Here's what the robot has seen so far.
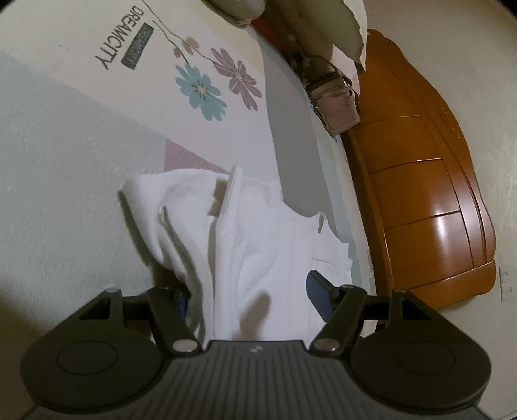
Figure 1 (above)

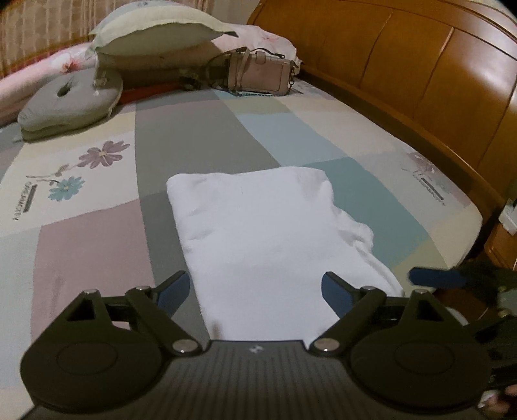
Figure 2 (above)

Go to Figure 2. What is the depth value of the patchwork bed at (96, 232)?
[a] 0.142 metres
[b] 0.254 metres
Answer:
b
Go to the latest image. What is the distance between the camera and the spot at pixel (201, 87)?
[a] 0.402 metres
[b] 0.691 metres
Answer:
b
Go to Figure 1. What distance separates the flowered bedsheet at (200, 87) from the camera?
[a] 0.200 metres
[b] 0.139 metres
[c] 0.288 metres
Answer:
a
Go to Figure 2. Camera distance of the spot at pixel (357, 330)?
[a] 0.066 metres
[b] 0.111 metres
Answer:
a
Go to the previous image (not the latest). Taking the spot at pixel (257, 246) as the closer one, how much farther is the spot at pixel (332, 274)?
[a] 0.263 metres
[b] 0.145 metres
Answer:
b
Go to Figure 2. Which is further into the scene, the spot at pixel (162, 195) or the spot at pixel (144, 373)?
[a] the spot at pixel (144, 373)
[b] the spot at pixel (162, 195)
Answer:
b
